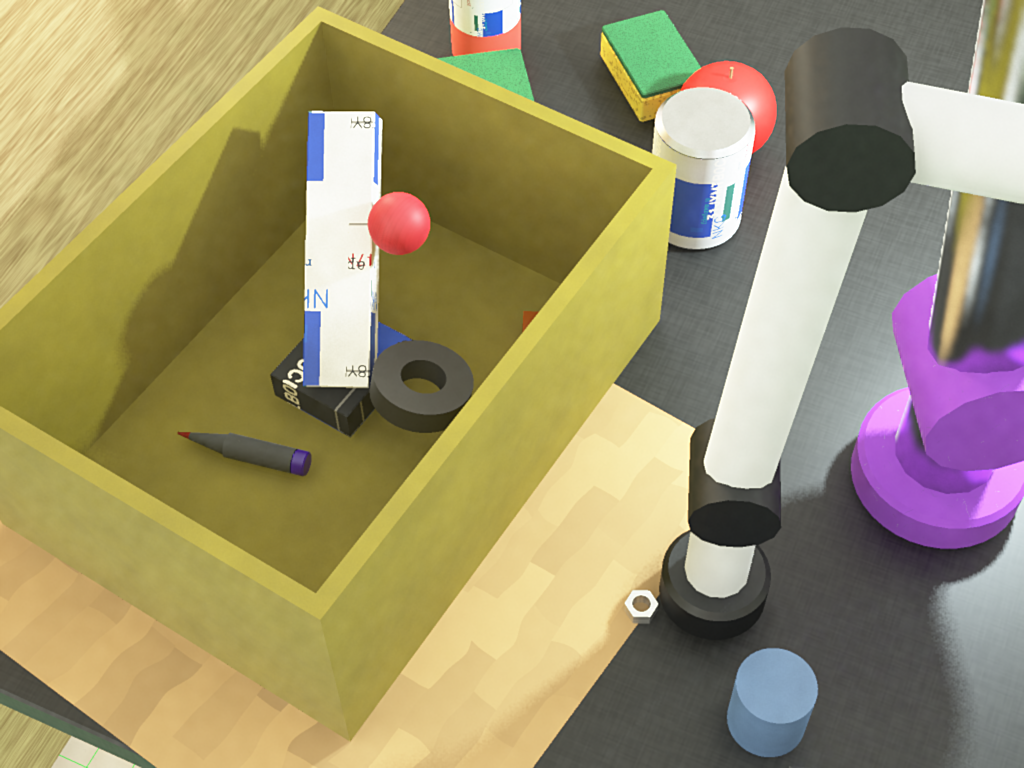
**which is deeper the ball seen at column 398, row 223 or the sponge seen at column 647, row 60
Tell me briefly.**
The sponge sits farther back.

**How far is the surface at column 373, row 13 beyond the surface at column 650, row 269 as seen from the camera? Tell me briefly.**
986 millimeters.

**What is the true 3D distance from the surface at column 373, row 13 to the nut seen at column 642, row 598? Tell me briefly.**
It comes to 1259 millimeters.

